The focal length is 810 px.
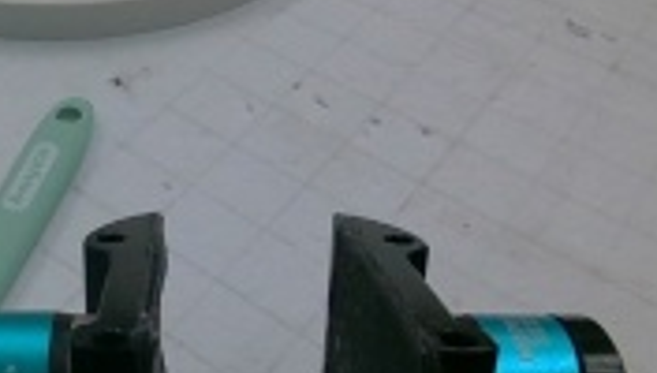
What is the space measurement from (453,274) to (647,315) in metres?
0.04

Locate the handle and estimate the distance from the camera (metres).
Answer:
[31, 180], 0.196 metres

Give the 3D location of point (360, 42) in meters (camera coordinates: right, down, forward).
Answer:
(0.008, -0.044, 0.262)

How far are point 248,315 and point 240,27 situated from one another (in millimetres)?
108

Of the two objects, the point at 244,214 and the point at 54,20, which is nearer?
the point at 244,214

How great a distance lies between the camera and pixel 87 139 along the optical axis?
8.38 inches

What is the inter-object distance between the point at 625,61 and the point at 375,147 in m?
0.09

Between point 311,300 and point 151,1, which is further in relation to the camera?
point 151,1

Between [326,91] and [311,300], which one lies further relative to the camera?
[326,91]

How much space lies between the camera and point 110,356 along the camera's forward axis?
0.07 m

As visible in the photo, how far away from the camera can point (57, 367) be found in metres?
0.08

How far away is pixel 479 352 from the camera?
0.254 ft

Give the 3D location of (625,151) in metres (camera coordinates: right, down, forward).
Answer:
(0.079, -0.009, 0.244)

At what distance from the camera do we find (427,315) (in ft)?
0.27

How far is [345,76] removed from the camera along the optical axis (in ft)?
0.82

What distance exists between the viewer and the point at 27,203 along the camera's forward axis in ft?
0.63

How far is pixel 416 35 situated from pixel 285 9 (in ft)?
0.14

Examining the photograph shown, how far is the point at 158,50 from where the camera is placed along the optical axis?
24.7cm
